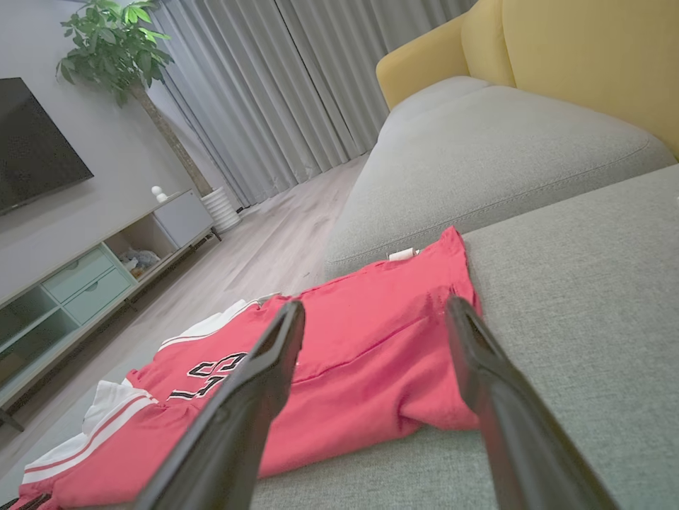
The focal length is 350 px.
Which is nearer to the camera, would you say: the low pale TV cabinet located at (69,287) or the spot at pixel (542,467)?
The spot at pixel (542,467)
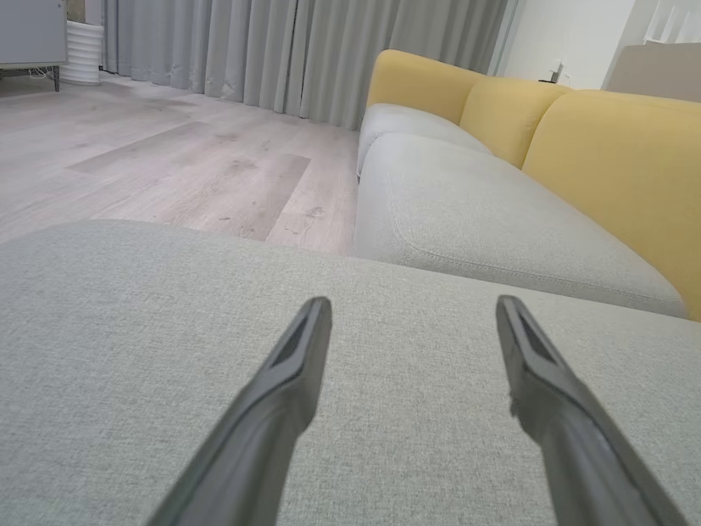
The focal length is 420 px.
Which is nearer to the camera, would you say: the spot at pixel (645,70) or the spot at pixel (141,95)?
The spot at pixel (645,70)
